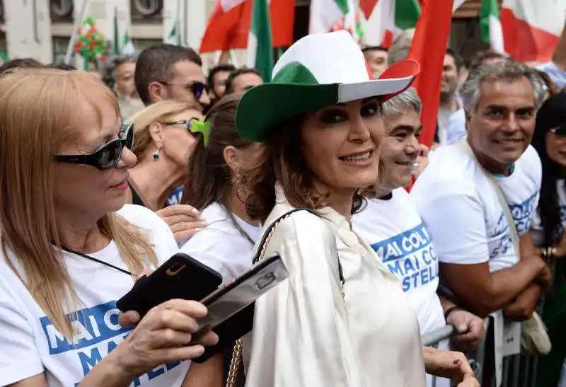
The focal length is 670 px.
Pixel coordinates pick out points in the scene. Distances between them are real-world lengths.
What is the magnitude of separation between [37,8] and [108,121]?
3061 cm

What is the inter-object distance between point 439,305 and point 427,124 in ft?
5.56

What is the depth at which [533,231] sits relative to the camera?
3891mm

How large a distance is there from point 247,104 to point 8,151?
0.61 meters

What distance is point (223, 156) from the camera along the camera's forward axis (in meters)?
2.88

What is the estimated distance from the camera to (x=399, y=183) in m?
2.92

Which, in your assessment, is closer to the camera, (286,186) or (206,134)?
(286,186)

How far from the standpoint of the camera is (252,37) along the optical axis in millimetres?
5590

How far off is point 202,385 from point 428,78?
9.83 feet

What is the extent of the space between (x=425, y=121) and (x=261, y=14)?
189 centimetres

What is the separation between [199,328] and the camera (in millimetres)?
1472

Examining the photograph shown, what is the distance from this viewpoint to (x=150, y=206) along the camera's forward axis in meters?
3.38

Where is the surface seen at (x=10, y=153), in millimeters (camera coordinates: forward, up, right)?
(1605, 95, -653)

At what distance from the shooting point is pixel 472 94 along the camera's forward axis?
11.7 ft

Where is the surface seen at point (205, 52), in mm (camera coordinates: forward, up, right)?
(6242, 1318, -722)

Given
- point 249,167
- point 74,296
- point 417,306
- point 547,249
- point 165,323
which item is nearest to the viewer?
point 165,323

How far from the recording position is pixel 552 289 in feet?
13.3

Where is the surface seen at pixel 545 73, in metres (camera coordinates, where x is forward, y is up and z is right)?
(5.43, 0.97, 2.12)

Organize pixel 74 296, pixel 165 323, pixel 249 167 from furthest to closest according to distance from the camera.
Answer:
1. pixel 249 167
2. pixel 74 296
3. pixel 165 323

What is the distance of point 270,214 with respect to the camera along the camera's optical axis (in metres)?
1.75

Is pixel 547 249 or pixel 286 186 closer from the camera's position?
pixel 286 186

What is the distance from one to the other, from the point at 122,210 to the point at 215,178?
903 millimetres

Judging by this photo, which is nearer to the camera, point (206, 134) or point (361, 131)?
point (361, 131)
